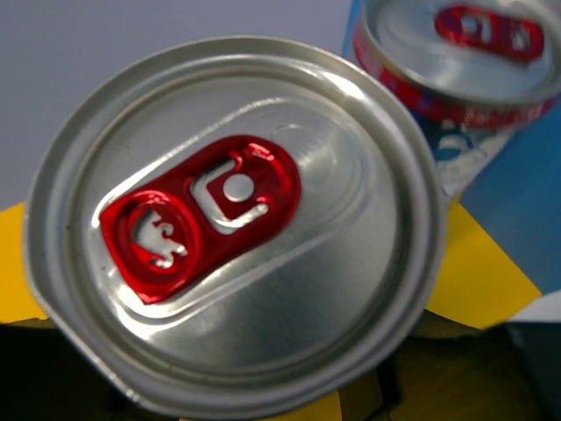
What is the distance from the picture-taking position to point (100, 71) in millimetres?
334

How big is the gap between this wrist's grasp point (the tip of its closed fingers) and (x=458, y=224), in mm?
126

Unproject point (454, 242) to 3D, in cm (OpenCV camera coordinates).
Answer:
(10.3, 1.7, 20.0)

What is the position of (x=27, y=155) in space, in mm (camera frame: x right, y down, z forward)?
(-225, -51, 304)

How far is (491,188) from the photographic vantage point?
7.35 inches

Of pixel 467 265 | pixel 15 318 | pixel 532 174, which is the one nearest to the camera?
pixel 15 318

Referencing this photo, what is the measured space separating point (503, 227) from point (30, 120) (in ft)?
1.305

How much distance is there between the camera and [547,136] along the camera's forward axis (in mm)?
148

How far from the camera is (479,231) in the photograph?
20.3cm

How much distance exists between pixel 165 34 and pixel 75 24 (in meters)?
0.079

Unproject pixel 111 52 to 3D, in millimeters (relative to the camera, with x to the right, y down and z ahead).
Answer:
(-161, -154, 326)

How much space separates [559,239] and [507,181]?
36 mm

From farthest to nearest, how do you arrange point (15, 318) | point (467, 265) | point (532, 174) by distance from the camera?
point (467, 265) > point (532, 174) > point (15, 318)

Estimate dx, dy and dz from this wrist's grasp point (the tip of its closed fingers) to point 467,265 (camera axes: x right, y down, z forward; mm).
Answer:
(113, 12, 44)

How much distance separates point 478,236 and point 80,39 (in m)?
0.357

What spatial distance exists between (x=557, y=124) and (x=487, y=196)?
0.056 meters

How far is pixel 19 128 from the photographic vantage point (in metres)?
0.317

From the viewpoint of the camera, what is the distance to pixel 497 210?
19.0 centimetres

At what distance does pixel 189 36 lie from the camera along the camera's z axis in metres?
0.352

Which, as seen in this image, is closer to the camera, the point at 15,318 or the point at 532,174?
the point at 15,318

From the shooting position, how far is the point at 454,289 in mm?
187

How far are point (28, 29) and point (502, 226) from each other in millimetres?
379

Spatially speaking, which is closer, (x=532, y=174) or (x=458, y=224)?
(x=532, y=174)

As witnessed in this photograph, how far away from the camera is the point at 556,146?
147 mm

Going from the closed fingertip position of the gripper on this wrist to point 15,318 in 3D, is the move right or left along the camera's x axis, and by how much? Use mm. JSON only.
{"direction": "left", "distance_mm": 20}
